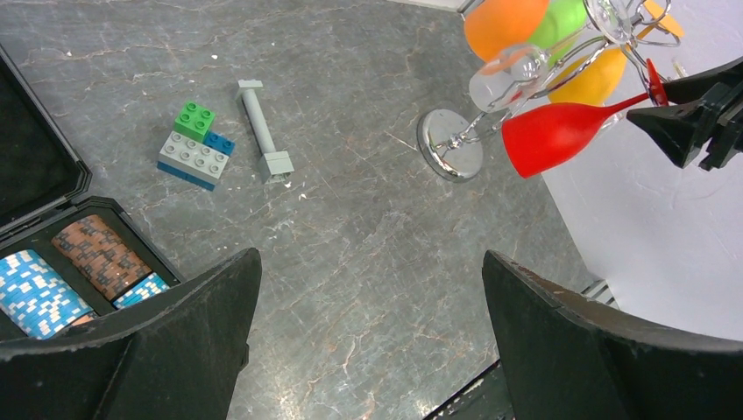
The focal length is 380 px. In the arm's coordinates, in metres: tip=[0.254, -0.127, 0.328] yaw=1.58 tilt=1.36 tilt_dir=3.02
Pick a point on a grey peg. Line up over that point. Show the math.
Grey peg: pixel (274, 164)
Spot straight below the gripper: (223, 340)
Offset right in the image ≈ 0.023 m
Offset up in the image ≈ 0.207 m
Image right, in the arm's axes = (cos(yaw), sin(yaw)) = (cos(1.58), sin(1.58)) = (-0.009, 1.000)
Image up, in the arm's axes = (-sin(yaw), cos(yaw)) = (-1.000, -0.009)
Move = offset right × image right + offset up × image up = 0.023 × (-0.009, 1.000) + 0.207 × (-1.000, -0.009) = (-0.207, 0.021) m
Target = tip + move = (0.254, -0.127) + (-0.207, 0.021) = (0.047, -0.106) m
Distance to move = √((-0.207)² + 0.021²) = 0.208 m
Lined up to begin with (within 0.02 m)? 0.208 ≥ 0.02, so no
